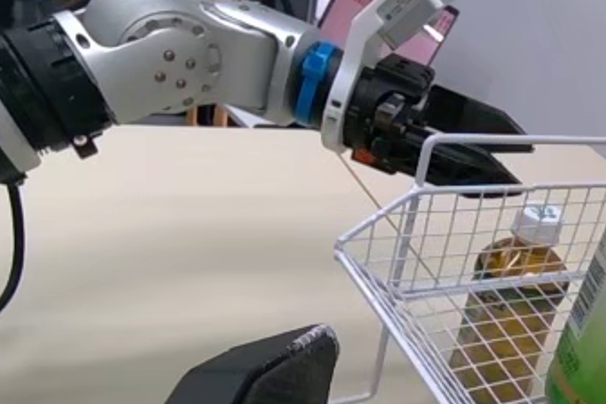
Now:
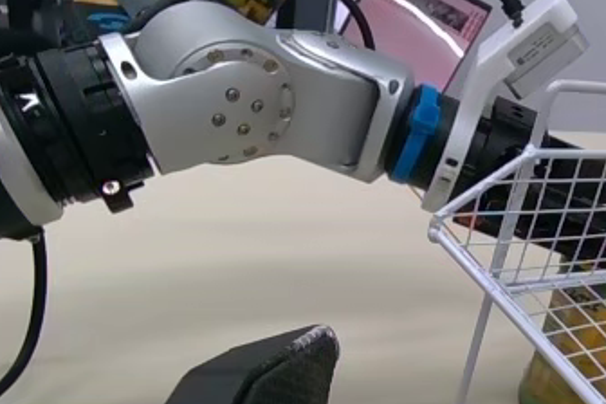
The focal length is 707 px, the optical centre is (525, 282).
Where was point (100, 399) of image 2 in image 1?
[77, 383]
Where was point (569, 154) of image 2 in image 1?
[447, 189]
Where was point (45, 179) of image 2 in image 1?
moved
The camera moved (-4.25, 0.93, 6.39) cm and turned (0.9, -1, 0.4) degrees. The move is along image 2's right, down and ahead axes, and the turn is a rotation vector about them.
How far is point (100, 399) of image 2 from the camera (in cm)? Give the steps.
Same point in image 1: (77, 383)
Lens distortion: too large to triangulate
Depth ~ 34.2 cm
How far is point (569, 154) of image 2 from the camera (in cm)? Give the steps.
Same point in image 1: (447, 189)
Lens distortion: small
With the camera's turn undone = (447, 189) rotated by (-0.9, 1, -0.4) degrees = (459, 201)
Shift in x = 459 - 569 = -110 px
Pixels from centre = 459 - 525 = -66 px
Depth = (focal length * move right - pixels from centre * move ahead) / shift = (707 * (-4.25) - (-66) * 6.39) / (-110) = (-3004.75 - (-421.74)) / (-110) = -2583.01 / (-110) = 23.5 cm
